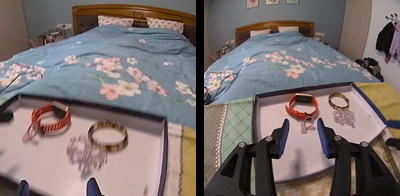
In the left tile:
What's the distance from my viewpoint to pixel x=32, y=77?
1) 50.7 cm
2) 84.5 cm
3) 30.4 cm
2) 84.5 cm

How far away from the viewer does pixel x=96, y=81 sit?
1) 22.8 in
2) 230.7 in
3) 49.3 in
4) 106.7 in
1) 22.8 in

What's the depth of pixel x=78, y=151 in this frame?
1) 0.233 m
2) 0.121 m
1) 0.233 m

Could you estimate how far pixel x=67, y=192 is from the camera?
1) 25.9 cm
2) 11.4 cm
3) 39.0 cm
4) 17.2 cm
4) 17.2 cm

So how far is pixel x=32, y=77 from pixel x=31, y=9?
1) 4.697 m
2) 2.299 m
2) 2.299 m

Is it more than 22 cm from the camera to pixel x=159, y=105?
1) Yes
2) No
1) Yes

